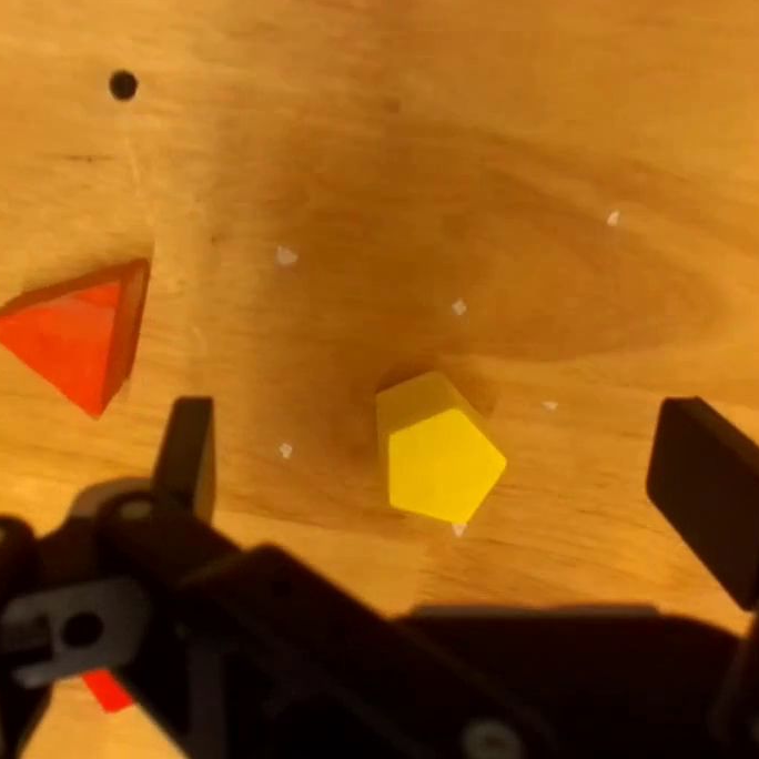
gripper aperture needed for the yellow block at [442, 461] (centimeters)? around 4 centimeters
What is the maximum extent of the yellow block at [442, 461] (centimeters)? around 5 centimeters
